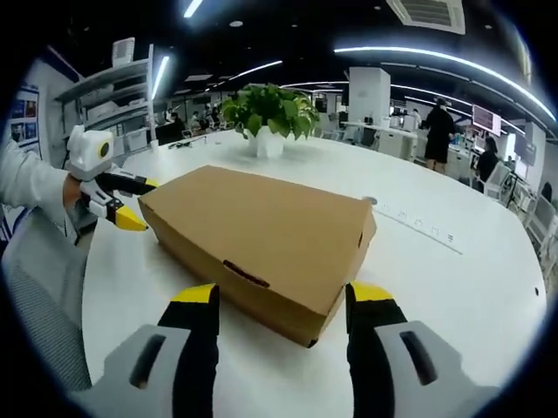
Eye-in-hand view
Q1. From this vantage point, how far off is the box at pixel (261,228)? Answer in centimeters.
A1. roughly 15.9cm

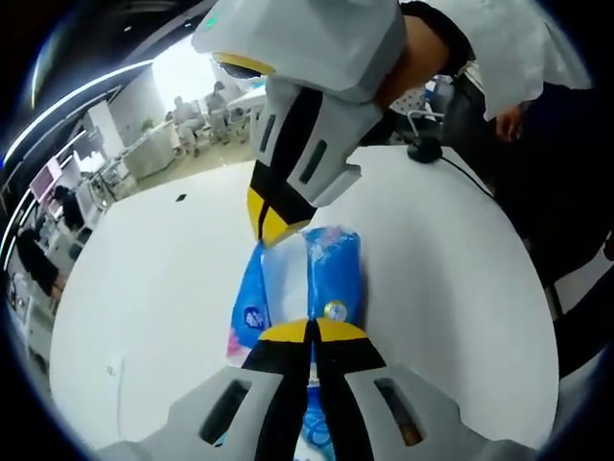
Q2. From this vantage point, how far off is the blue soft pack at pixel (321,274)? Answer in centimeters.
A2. roughly 13.3cm

